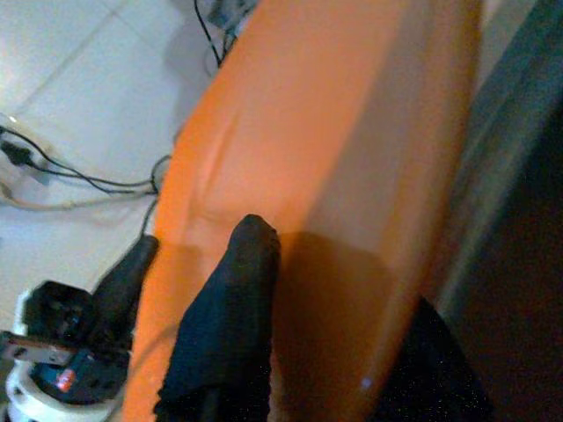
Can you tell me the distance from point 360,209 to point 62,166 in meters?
0.711

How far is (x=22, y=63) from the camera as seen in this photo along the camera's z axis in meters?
0.619

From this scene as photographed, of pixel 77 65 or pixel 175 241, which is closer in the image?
pixel 175 241

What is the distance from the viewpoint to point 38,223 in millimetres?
643

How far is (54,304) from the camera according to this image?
0.859 feet

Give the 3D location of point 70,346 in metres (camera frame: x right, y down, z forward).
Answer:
(-0.125, 0.083, 0.206)

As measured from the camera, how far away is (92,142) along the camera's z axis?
0.664 meters

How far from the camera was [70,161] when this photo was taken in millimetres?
652

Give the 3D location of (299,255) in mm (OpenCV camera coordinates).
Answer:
(5, 13, 93)

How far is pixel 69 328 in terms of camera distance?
218mm

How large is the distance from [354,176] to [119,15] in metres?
0.757

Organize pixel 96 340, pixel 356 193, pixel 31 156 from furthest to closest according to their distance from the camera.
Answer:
1. pixel 31 156
2. pixel 96 340
3. pixel 356 193

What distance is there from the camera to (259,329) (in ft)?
0.199

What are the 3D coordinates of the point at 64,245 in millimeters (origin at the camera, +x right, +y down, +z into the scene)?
(-412, 76, 662)

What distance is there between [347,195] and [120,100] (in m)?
0.707

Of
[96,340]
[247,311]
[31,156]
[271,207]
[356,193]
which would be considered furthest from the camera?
[31,156]

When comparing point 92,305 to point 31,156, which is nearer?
point 92,305

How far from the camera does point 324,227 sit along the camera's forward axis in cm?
8.9

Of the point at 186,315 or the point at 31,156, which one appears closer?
the point at 186,315

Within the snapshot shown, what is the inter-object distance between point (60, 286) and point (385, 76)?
29.0 cm

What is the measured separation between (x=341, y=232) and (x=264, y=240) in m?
0.018

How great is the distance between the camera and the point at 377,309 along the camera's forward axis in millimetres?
64

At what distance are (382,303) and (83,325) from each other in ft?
0.702
